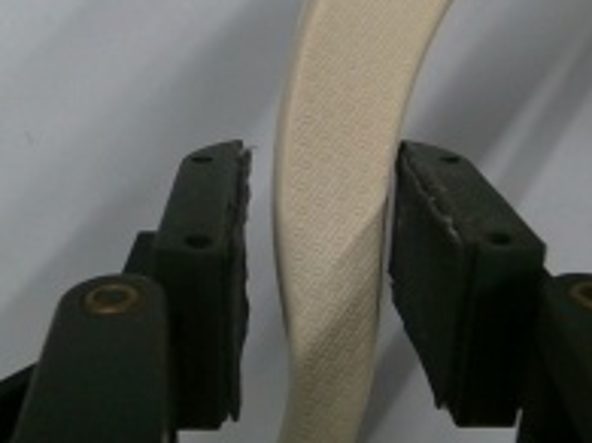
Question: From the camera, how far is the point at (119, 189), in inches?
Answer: about 5.6 inches

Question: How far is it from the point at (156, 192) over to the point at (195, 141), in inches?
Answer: about 0.6 inches

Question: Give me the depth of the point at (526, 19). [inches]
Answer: about 6.4 inches

